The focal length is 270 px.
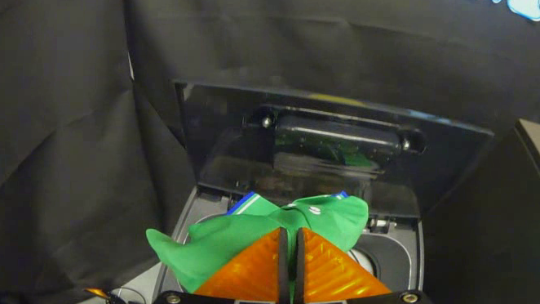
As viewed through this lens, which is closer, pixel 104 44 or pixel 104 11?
pixel 104 11

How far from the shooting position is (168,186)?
0.88 meters

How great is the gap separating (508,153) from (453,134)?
0.13 metres

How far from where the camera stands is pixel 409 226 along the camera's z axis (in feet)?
1.25

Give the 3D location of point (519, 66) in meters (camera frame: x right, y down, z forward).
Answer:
(0.823, -0.293, 0.547)

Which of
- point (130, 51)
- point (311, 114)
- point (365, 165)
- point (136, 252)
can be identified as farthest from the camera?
point (136, 252)

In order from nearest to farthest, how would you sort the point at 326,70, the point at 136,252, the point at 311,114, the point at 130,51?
the point at 311,114 → the point at 130,51 → the point at 326,70 → the point at 136,252

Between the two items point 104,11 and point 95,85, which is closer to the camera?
point 104,11

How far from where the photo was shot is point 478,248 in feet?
0.87

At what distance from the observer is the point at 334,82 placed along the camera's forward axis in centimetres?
73.8

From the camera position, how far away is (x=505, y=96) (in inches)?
25.36

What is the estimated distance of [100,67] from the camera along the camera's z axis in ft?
1.66

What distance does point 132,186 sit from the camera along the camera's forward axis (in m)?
0.73

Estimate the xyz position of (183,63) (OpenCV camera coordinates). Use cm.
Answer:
(-22.8, -25.1, 62.4)

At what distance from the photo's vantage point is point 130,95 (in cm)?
61.2

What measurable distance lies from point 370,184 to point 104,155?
63.7cm

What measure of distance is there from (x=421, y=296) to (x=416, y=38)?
0.77 meters

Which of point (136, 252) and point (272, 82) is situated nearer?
point (272, 82)

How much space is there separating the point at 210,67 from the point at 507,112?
1039 mm

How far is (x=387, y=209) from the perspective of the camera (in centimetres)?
36.4

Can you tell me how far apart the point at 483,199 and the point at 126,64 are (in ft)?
2.60

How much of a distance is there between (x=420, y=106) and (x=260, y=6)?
1.984 feet

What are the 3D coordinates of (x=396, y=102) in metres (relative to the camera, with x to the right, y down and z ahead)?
(0.396, -0.172, 0.762)
